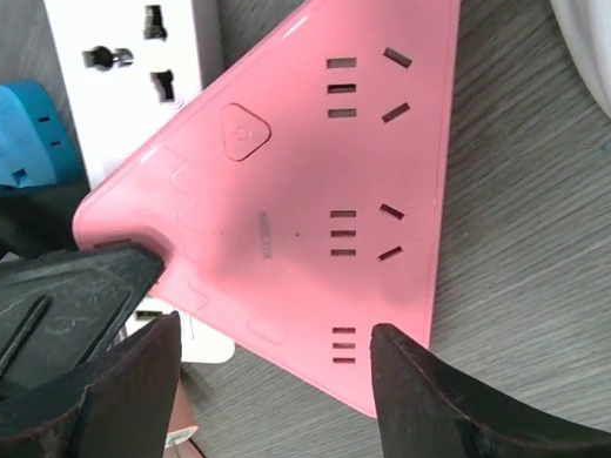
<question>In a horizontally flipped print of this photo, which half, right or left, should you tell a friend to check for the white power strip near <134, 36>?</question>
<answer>Right</answer>
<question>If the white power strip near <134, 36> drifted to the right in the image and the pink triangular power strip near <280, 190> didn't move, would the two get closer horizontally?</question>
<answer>Yes</answer>
